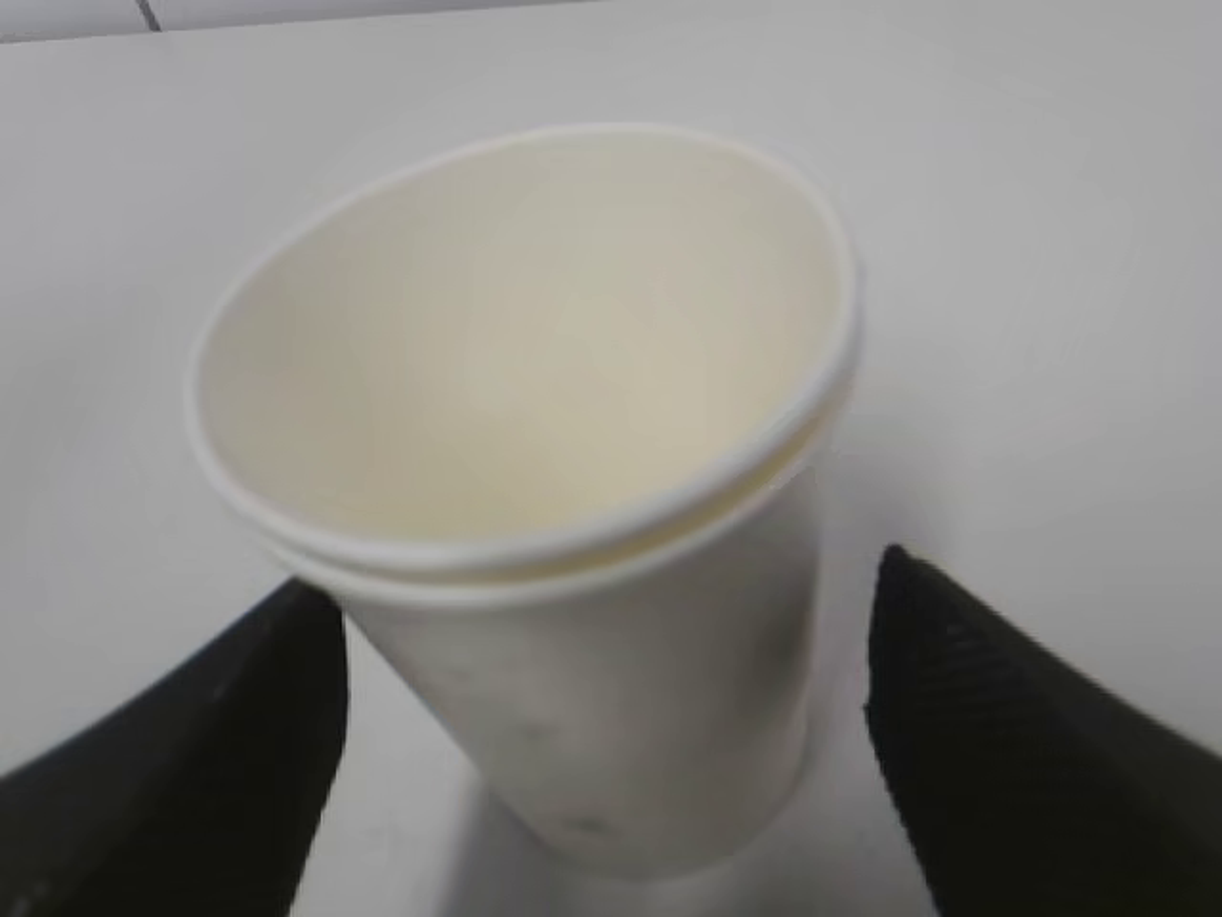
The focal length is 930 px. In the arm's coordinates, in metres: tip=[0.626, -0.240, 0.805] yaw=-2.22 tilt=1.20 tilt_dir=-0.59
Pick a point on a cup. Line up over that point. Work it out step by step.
Cup: at (575, 480)
Where the gripper would land: (647, 765)
Offset right in the picture: about -0.004 m
Offset up in the picture: about 0.026 m
Picture right, in the arm's axes = (cos(yaw), sin(yaw)) = (cos(-2.22), sin(-2.22)) = (-0.605, -0.797)
Picture up, in the arm's axes = (-sin(yaw), cos(yaw)) = (0.797, -0.605)
Move = offset right * picture right + offset up * picture up = -0.004 * (-0.605, -0.797) + 0.026 * (0.797, -0.605) = (0.023, -0.013) m
Target = tip + move = (0.626, -0.240) + (0.023, -0.013) = (0.649, -0.253) m
Length of the move = sqrt(0.023^2 + (-0.013)^2) = 0.026 m
Lined up before the move (within 0.02 m)? 0.026 >= 0.02, so no
